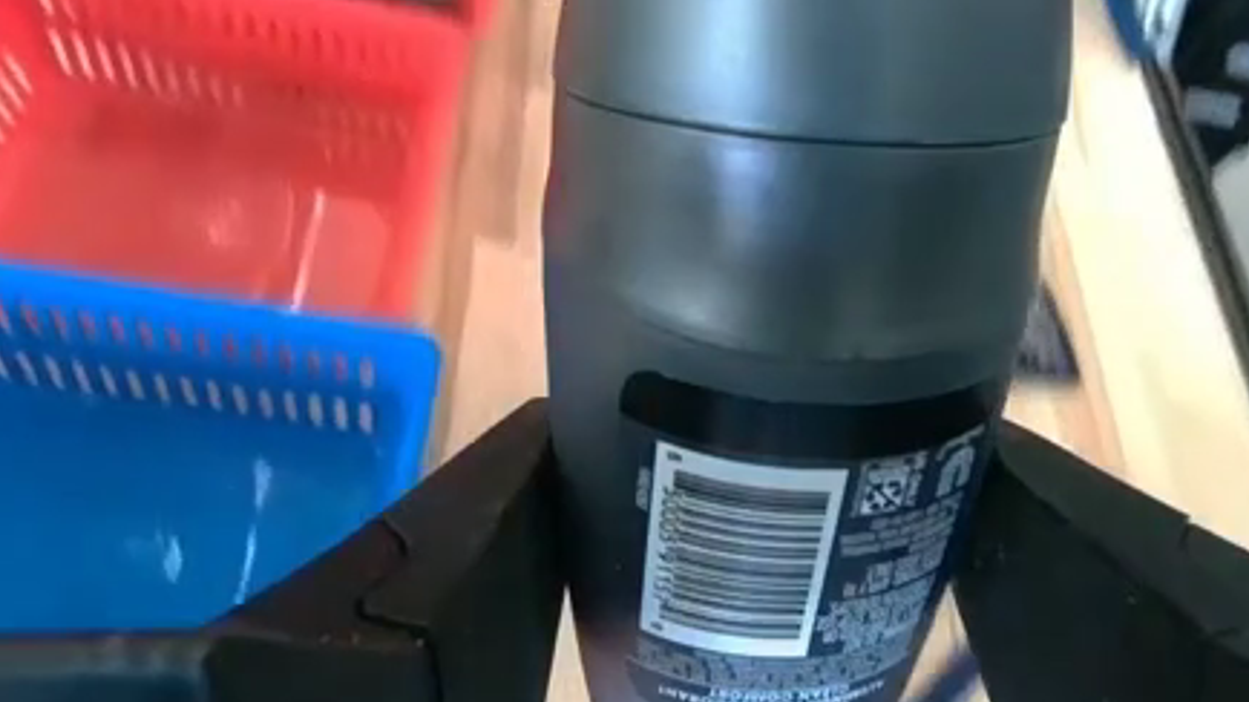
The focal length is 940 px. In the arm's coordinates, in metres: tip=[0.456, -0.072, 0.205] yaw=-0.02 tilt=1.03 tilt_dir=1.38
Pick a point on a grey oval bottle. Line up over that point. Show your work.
Grey oval bottle: pixel (804, 156)
Spot straight below the gripper: (753, 441)
Gap right in the picture ≈ -0.014 m (measured parallel to the ground, though from here the point appears right of the landing spot)
Gap up in the picture ≈ -0.006 m (measured parallel to the ground, though from here the point appears above the landing spot)
Picture right, in the arm's axes = (cos(yaw), sin(yaw)) = (cos(-0.02), sin(-0.02)) = (1.000, -0.020)
Picture up, in the arm's axes = (-sin(yaw), cos(yaw)) = (0.020, 1.000)
Move = gap right × picture right + gap up × picture up = -0.014 × (1.000, -0.020) + (-0.006) × (0.020, 1.000) = (-0.014, -0.006) m
New position = tip + move = (0.456, -0.072) + (-0.014, -0.006) = (0.442, -0.078) m
Length of the move = √((-0.014)² + (-0.006)²) = 0.015 m
Lined up already (within 0.02 m)? 0.015 < 0.02, so yes
